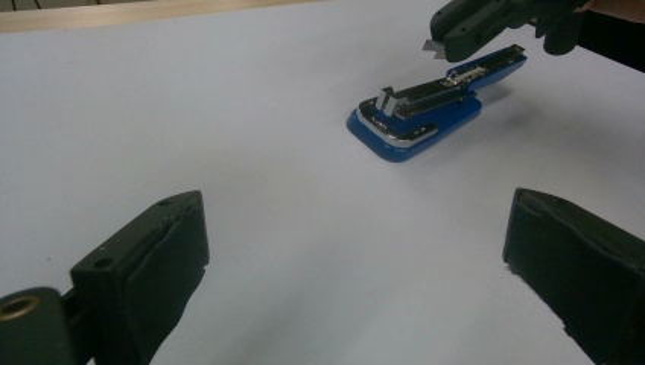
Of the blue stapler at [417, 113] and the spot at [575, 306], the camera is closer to the spot at [575, 306].
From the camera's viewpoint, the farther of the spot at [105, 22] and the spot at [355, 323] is the spot at [105, 22].
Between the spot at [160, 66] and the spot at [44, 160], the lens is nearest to the spot at [44, 160].
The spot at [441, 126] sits 26.5 cm from the camera.
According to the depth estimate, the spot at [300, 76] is 30.0 cm from the camera.
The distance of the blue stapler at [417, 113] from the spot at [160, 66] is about 21.2 cm.
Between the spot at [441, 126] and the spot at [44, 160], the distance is 26.8 cm.
